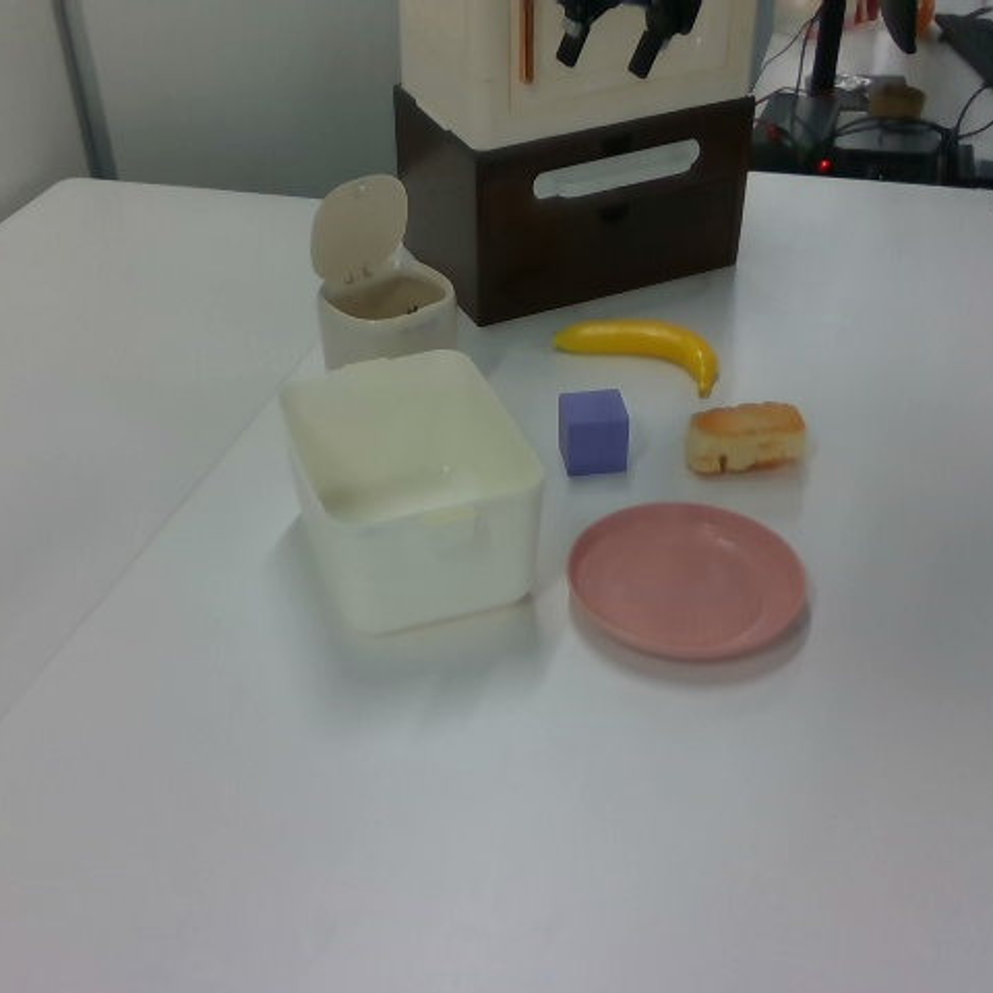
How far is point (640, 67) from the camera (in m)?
1.164
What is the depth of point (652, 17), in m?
1.144
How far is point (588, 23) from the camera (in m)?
1.085
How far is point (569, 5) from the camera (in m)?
1.067
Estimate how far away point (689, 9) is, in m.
1.133
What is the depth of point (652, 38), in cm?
114.8
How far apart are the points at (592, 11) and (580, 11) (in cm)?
1.4
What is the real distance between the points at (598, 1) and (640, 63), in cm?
10.1
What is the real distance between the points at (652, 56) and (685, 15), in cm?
4.4
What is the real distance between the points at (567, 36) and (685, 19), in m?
0.124
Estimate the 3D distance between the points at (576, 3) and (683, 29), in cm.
13.7
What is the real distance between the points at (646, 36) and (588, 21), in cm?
9.8
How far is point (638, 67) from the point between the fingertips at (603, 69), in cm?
4.3
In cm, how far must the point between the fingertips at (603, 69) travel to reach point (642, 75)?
4.4
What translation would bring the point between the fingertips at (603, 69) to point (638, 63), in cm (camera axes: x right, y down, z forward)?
3.6, -1.3, 2.2
